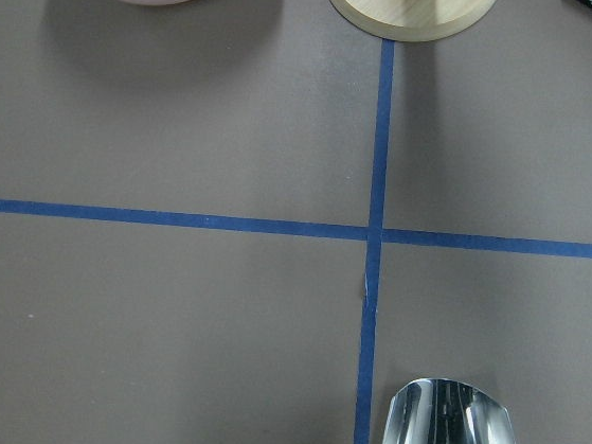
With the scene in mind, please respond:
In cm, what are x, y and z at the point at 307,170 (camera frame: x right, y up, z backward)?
(0.9, 3.9, -36.6)

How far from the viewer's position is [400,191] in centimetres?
35.6

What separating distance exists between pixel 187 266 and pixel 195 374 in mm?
75

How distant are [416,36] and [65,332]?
1.125 ft

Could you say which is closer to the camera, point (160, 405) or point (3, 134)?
point (160, 405)

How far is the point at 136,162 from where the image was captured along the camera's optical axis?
1.248 ft

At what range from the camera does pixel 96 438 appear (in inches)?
13.23

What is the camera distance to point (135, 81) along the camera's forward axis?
397mm

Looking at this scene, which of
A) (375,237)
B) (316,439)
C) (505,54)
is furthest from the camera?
(505,54)

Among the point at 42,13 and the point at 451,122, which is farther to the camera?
the point at 42,13

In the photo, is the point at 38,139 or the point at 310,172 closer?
the point at 310,172

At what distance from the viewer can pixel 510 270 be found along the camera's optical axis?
1.101 ft

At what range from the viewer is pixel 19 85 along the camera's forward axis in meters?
0.406

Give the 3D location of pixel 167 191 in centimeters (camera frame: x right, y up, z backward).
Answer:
(-9.7, 2.3, -37.2)

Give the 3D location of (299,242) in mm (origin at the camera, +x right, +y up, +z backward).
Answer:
(2, -15, -354)

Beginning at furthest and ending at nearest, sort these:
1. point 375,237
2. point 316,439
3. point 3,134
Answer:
1. point 3,134
2. point 375,237
3. point 316,439

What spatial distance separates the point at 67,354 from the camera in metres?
0.351

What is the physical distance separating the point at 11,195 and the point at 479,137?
35.9cm

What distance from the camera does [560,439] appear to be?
30.9cm

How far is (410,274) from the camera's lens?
341 mm

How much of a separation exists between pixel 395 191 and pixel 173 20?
0.232 metres

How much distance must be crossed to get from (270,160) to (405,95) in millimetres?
115

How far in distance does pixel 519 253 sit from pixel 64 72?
38.1cm
